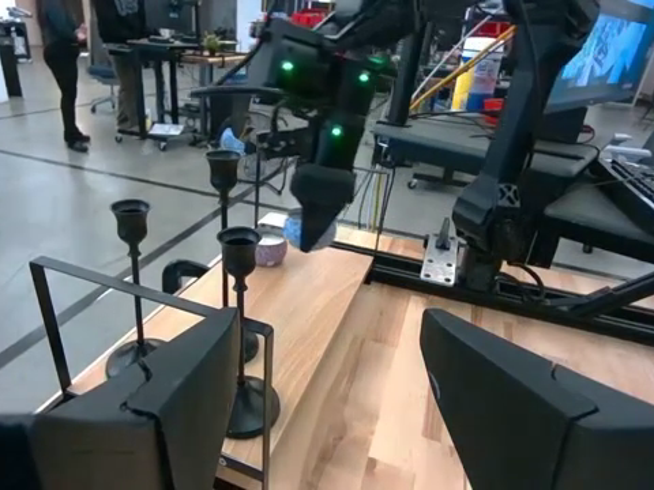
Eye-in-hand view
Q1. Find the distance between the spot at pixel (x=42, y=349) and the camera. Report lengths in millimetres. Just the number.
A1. 1650

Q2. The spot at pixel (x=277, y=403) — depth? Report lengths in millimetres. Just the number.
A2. 515

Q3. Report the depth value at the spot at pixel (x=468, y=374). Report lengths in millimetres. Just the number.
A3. 86

